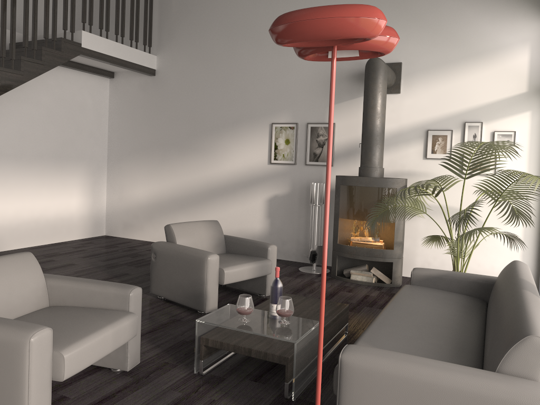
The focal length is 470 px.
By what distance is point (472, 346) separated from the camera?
2.55 metres

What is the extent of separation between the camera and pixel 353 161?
20.1ft

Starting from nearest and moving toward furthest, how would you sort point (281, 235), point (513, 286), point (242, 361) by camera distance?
point (513, 286)
point (242, 361)
point (281, 235)

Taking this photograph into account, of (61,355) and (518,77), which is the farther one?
(518,77)

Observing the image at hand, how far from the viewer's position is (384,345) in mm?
2428

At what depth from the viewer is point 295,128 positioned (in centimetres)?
646

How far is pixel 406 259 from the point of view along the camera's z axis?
19.2ft

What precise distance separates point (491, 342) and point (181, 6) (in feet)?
21.7

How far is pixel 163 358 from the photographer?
315cm

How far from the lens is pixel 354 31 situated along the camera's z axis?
1.29 m

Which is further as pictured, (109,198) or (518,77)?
(109,198)

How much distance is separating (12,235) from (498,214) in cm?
630

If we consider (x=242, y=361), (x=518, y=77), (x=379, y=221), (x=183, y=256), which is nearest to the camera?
(x=242, y=361)

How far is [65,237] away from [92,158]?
1343 mm

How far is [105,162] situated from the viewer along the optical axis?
7.97 m

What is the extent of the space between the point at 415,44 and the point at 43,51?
4537mm

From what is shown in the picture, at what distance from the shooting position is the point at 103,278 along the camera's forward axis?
16.9 ft

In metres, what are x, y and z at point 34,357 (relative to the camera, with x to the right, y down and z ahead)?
(-1.06, 0.78, 2.10)

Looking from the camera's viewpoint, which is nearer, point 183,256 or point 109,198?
point 183,256

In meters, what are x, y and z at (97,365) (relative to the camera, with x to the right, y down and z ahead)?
(-1.08, 1.13, 2.92)

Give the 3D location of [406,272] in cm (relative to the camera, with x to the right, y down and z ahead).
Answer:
(171, 111, 587)

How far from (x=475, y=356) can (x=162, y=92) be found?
622 centimetres

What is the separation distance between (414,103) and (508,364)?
435cm
